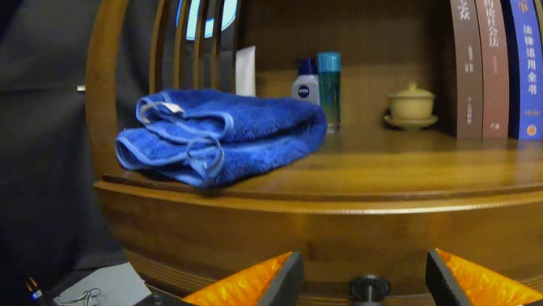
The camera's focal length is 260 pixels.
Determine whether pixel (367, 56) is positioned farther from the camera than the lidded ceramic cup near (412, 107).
yes
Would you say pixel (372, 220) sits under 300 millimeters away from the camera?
yes
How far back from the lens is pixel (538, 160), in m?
0.140 meters
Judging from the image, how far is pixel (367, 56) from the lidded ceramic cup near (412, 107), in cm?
16.0 centimeters
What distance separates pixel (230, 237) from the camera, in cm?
17.0 centimeters
